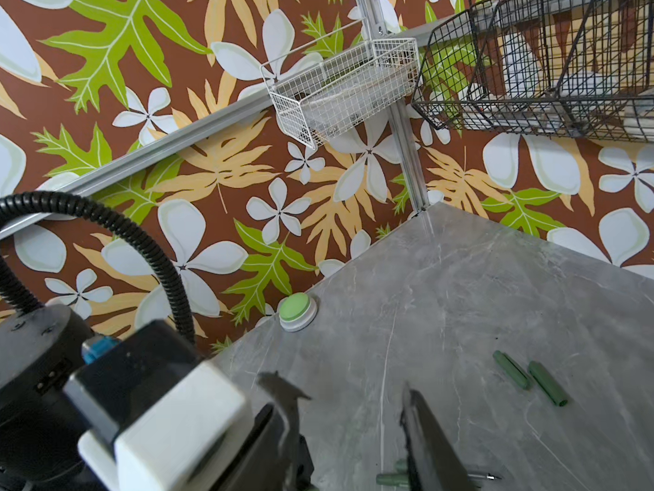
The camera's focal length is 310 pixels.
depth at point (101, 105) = 0.547 metres
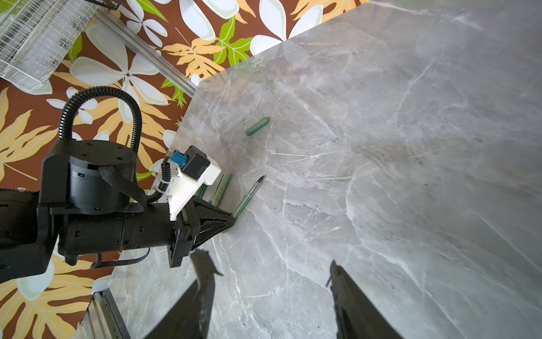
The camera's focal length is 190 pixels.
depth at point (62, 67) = 0.525 metres
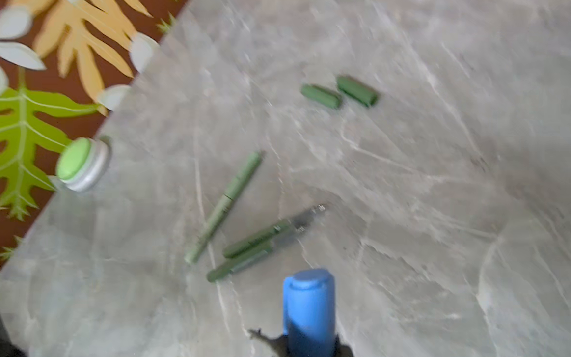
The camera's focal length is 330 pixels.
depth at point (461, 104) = 0.299 metres
